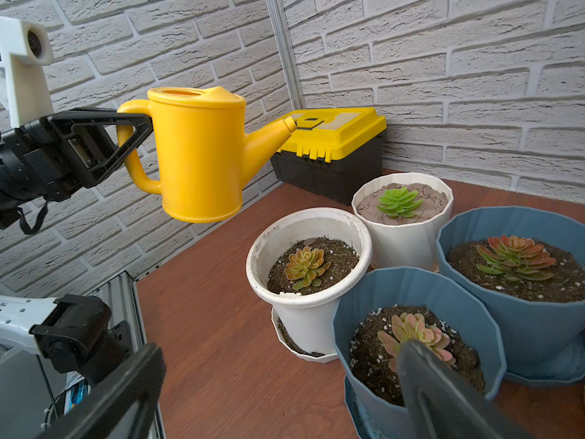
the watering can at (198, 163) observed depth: 9.2 inches
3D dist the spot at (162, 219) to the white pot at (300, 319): 23.5 inches
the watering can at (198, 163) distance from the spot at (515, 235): 14.8 inches
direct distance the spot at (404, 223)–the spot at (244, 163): 9.7 inches
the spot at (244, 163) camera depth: 10.8 inches
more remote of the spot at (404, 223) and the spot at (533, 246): The spot at (404, 223)
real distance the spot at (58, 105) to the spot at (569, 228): 35.3 inches
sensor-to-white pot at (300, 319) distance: 12.0 inches
